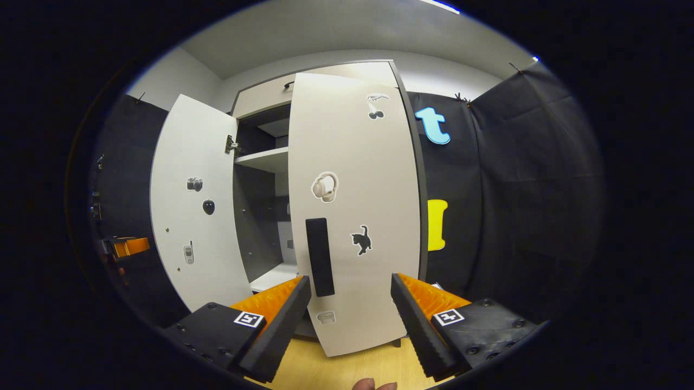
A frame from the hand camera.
**Quick one: the spot at (328, 209) nearer the lens than the spot at (466, 199)? Return a boolean.**
True

**nearer the camera? the spot at (468, 153) or the spot at (316, 197)**
The spot at (316, 197)

**how far is it the spot at (365, 89) to the spot at (316, 197)
Report lengths in cm.**
Approx. 31.4cm

**What's the 3D distance the spot at (468, 153) to the spot at (466, 199)? Report lengths in cm.**
Approx. 32.6cm

**For the log: distance between the spot at (328, 209) and the spot at (244, 133)? Report lengths in cm.**
Approx. 44.3cm

**I'm checking: the spot at (463, 262) further than 50cm from the camera? Return a boolean.**
True

**Could you estimate how far the spot at (244, 133) is from the camera? Report lengths in cm.**
Approx. 47.1cm

